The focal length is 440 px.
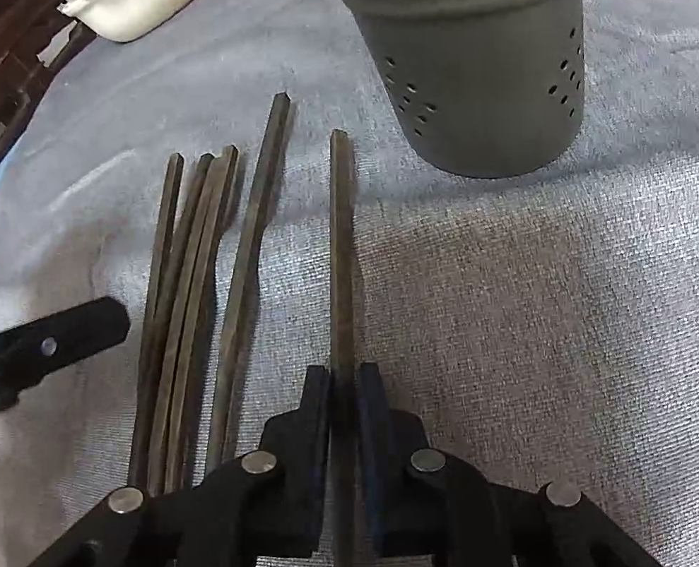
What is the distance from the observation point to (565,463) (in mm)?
99

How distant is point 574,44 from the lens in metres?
0.10

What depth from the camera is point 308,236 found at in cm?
16.0

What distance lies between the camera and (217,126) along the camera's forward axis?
0.22m

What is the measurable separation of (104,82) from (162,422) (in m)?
0.36

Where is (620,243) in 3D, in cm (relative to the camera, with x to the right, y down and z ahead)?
(8.4, -1.1, 11.5)

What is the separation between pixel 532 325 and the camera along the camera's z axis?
0.12 metres

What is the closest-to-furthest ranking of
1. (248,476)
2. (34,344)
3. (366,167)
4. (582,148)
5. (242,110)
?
(248,476) < (34,344) < (582,148) < (366,167) < (242,110)

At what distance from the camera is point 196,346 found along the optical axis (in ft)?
0.49

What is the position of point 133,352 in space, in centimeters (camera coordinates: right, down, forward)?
(-9.3, 3.1, 16.9)

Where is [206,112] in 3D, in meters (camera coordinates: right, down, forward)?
(-0.083, -0.099, 0.230)

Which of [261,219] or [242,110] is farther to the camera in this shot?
[242,110]

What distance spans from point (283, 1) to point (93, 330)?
265 millimetres

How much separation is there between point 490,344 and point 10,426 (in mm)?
248

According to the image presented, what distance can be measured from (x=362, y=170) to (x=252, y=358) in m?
0.08

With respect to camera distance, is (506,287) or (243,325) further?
(243,325)

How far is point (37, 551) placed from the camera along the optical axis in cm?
13.8

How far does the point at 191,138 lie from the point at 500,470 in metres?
0.22

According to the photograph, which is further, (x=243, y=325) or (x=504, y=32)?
(x=243, y=325)

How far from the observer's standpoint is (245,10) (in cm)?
28.6

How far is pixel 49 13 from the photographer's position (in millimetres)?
430

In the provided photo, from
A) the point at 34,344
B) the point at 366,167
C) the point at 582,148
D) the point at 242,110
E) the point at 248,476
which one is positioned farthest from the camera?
the point at 242,110

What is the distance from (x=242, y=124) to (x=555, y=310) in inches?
6.84
